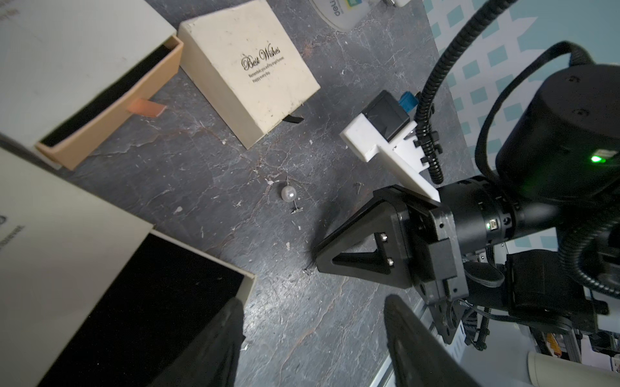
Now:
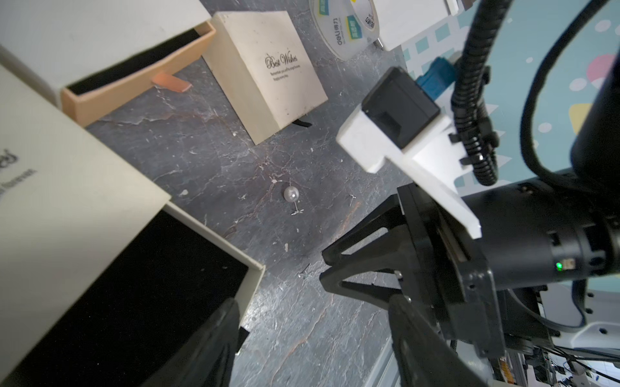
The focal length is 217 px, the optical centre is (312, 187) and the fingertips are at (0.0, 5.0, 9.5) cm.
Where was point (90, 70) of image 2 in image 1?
[59, 120]
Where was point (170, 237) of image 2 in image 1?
[161, 259]
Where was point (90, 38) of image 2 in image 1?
[54, 88]
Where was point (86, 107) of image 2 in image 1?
[64, 154]
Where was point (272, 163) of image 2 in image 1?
[267, 165]
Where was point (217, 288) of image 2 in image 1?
[214, 298]
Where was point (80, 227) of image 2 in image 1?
[71, 268]
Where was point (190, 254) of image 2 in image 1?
[183, 271]
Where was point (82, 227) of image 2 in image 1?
[72, 267]
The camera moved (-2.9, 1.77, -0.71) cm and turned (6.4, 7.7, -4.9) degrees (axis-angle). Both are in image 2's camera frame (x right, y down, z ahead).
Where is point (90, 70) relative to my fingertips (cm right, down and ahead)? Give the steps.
Match in image 1: (59, 120)
Lens distortion: small
Without the rotation = (59, 120) rotated by (-6.4, -7.7, 4.9) degrees = (-3, 110)
Disparity in x = -3 − 90 = -93 px
Pixels from centre = -3 − 312 = -315 px
Depth = (focal length × move right − pixels from centre × move ahead) / disparity = (217 × (-2.9) − (-315) × (-0.71)) / (-93) = (-629.3 − 223.65) / (-93) = -852.95 / (-93) = 9.2 cm
Right of the camera ≈ -9.4 cm
Down from the camera ≈ -4.7 cm
Offset = (right, down, depth) − fingertips = (-9.4, -4.7, 9.2) − (0.0, 5.0, 9.5) = (-9.4, -9.7, -0.3) cm
If I closed now, would that point be between the fingertips? no
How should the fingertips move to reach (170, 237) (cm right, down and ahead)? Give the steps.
Match in image 1: (161, 259)
Lens distortion: small
Without the rotation = (161, 259) rotated by (-6.4, -7.7, 4.9) degrees = (96, 281)
Disparity in x = 96 − 170 = -74 px
Pixels from centre = 96 − 312 = -216 px
Depth = (focal length × move right − pixels from centre × move ahead) / disparity = (217 × (-2.9) − (-216) × (-0.71)) / (-74) = (-629.3 − 153.36) / (-74) = -782.66 / (-74) = 10.6 cm
Right of the camera = (x − centre x) × depth / focal length = (170 − 312) × 10.6 / 217 = -6.9 cm
Down from the camera = (y − centre y) × depth / focal length = (237 − 187) × 10.6 / 217 = 2.4 cm
Offset = (right, down, depth) − fingertips = (-6.9, 2.4, 10.6) − (0.0, 5.0, 9.5) = (-6.9, -2.6, 1.1) cm
If I closed now, would that point be between the fingertips? no
